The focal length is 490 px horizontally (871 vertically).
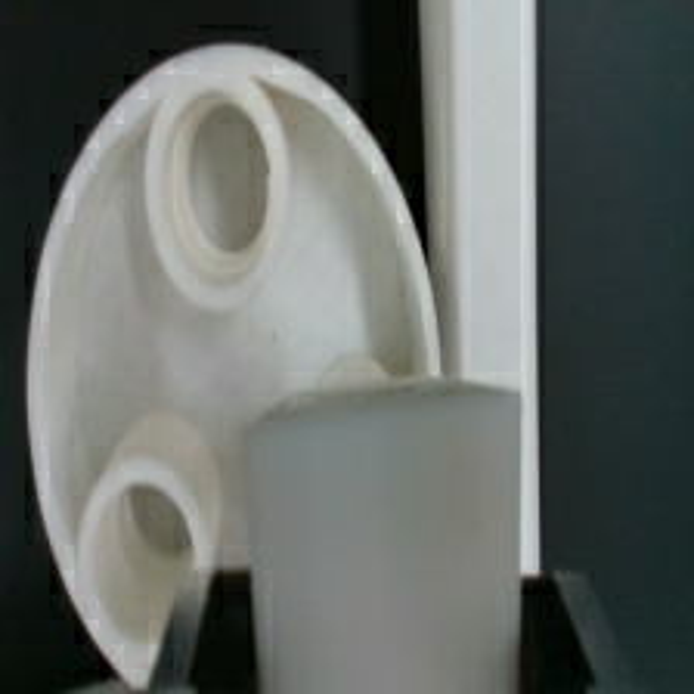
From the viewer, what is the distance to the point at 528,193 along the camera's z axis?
12.2 cm

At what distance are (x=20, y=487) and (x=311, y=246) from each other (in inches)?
3.85

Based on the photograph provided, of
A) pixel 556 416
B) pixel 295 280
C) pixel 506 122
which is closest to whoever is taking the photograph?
pixel 506 122

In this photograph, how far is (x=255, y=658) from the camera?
0.248 feet

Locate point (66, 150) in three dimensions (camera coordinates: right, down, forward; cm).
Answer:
(-7.9, -3.0, 13.7)

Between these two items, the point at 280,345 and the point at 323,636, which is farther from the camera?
the point at 280,345

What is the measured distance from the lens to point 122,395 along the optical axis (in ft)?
0.46

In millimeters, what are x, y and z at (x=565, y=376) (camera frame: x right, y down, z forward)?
(71, 7, 163)

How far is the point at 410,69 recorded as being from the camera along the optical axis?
0.470 ft

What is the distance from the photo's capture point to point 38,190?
13.7cm

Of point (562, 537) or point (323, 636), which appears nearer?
point (323, 636)

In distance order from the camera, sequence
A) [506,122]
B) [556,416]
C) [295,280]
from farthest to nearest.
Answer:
[556,416], [295,280], [506,122]

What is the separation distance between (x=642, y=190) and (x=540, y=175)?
0.114ft

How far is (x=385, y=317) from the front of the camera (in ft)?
0.46

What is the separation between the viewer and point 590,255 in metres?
0.16

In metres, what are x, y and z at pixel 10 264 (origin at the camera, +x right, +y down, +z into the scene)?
(-0.097, -0.012, 0.139)

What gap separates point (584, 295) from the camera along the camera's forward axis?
0.16m

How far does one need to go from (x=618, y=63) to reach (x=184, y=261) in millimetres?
132

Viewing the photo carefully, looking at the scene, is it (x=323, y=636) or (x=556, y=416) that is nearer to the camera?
(x=323, y=636)

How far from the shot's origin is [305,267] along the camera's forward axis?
0.14 meters

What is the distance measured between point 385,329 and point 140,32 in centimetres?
8.2

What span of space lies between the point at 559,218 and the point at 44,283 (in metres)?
0.14

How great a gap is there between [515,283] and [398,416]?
0.07m
